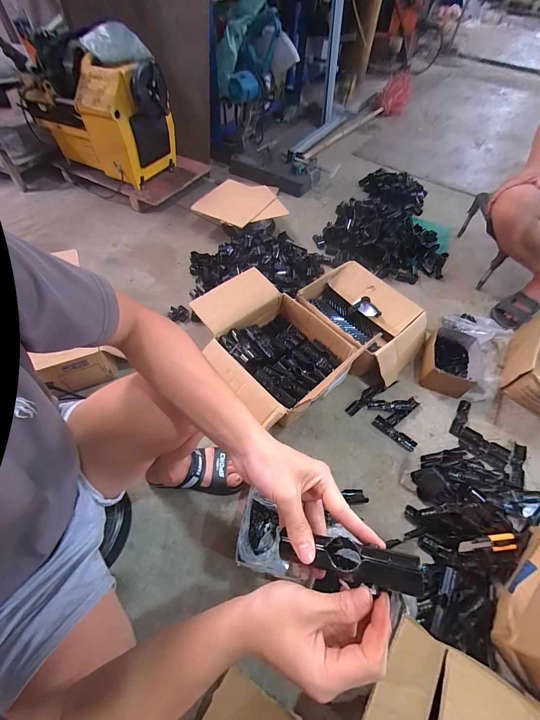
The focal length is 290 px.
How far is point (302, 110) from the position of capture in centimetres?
200.7

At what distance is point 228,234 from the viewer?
1280 mm

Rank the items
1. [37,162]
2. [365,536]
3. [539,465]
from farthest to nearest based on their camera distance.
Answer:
[37,162] > [539,465] > [365,536]

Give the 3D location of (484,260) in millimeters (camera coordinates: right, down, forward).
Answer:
(920, -429, 1266)

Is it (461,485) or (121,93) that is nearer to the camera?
(461,485)

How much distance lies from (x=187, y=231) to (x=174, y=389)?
1205mm

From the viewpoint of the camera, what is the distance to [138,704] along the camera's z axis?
0.888ft

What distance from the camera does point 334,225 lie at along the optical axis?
1.29 metres

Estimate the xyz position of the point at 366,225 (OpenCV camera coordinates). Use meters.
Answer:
(0.406, -0.568, 1.245)

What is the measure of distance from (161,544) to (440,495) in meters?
0.69

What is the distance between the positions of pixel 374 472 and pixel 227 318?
600mm

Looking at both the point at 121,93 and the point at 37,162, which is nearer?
the point at 121,93

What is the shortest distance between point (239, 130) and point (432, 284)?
1.29 m

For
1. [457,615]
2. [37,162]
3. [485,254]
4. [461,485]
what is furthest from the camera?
[37,162]

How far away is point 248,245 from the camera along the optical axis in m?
1.18

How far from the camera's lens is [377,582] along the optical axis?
26.1 centimetres

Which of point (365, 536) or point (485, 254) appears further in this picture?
point (485, 254)

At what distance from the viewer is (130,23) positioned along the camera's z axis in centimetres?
115.2

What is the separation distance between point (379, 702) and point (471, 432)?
0.69 m

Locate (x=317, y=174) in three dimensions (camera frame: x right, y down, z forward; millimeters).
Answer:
(245, -959, 1523)

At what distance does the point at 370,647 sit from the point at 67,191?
187.2 centimetres

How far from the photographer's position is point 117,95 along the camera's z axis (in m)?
1.08

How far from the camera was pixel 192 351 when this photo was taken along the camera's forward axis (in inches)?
14.82
